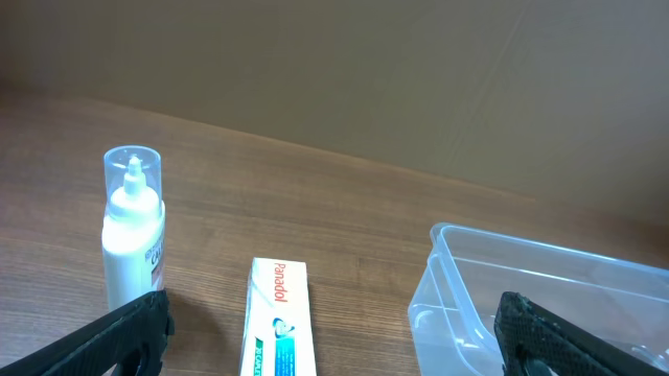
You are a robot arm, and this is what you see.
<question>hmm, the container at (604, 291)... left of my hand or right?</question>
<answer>right</answer>
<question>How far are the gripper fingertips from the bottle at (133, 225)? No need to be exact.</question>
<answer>around 158 millimeters</answer>
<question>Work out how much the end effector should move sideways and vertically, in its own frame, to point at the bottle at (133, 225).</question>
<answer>left by 119 millimeters; down by 34 millimeters</answer>
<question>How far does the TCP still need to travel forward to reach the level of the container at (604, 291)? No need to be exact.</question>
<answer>around 185 millimeters</answer>
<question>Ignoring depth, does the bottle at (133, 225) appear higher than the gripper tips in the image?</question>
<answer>yes</answer>
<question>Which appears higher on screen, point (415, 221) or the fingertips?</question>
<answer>point (415, 221)</answer>
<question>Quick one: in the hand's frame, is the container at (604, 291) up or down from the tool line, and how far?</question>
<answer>down by 167 millimeters</answer>
